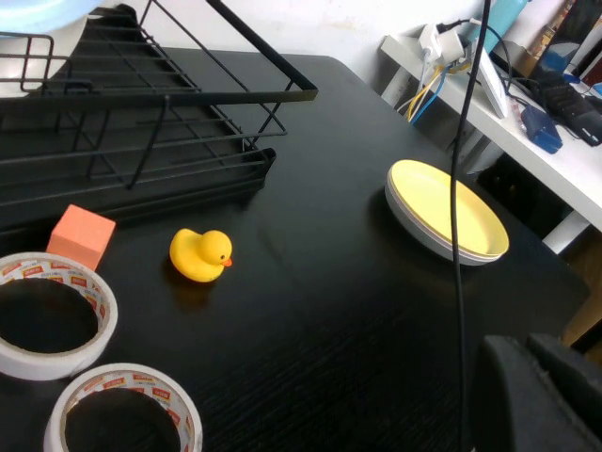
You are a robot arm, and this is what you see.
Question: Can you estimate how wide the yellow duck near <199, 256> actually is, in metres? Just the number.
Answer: 0.05

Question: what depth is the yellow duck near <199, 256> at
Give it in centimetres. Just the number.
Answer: 49

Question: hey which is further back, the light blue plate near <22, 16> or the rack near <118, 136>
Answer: rack

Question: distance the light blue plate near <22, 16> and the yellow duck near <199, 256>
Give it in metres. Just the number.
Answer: 0.24

